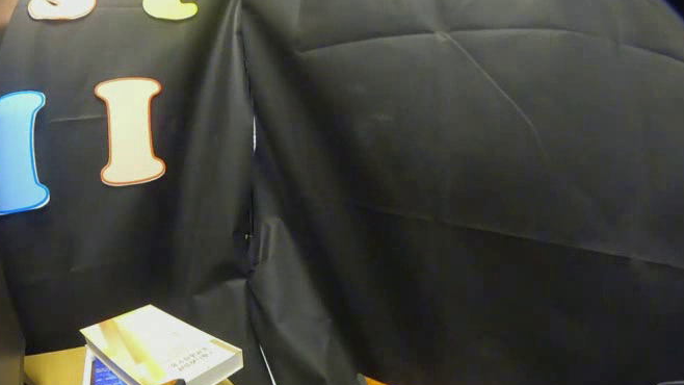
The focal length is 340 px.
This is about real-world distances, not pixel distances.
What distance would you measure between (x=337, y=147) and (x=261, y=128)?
0.246 m

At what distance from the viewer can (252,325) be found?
0.769m

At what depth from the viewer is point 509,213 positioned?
18.51 inches

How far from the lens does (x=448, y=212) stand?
0.527 m

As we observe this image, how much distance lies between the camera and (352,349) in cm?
67.0

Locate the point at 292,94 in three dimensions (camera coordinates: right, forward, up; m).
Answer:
(-0.100, 0.715, 0.254)

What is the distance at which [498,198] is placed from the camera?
48.0 cm

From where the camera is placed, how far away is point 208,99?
78.4 centimetres

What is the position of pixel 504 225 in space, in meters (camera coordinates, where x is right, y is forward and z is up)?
(0.258, 0.475, -0.046)

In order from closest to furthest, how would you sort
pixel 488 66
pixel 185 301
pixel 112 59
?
pixel 488 66 < pixel 112 59 < pixel 185 301

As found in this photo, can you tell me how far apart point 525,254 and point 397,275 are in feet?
0.792

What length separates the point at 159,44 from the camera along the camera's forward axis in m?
0.675

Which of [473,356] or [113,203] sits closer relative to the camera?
[473,356]

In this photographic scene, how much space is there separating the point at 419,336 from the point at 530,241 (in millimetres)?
290

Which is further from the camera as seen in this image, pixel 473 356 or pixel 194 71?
pixel 194 71

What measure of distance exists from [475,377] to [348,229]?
414 mm

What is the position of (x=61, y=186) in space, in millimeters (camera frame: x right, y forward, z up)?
(-562, 501, 42)

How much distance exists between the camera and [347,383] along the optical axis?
67.1 cm

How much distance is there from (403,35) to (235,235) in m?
0.640

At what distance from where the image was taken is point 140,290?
64.0cm

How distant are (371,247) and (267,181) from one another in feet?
1.082

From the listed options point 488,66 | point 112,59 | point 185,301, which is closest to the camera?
point 488,66

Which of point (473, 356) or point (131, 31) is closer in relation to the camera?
point (473, 356)
